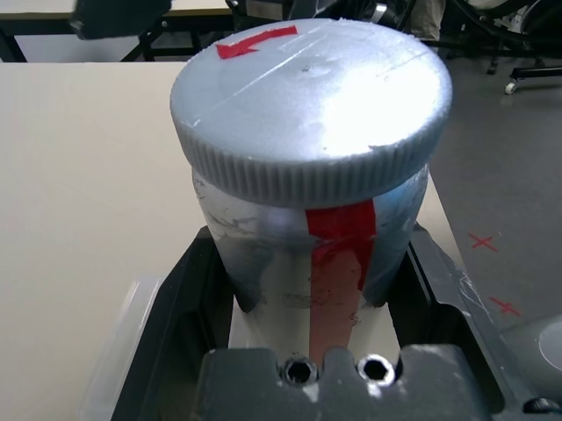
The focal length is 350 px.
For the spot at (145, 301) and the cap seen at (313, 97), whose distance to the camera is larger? The spot at (145, 301).
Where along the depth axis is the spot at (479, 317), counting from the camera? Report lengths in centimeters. 8.0 centimeters.
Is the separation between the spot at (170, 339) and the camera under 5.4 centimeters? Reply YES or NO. NO.
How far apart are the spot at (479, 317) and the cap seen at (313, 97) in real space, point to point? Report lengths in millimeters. 63 millimeters.
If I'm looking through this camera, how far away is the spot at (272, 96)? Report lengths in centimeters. 7.1 centimeters.
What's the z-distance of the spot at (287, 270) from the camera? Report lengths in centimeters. 8.2 centimeters.
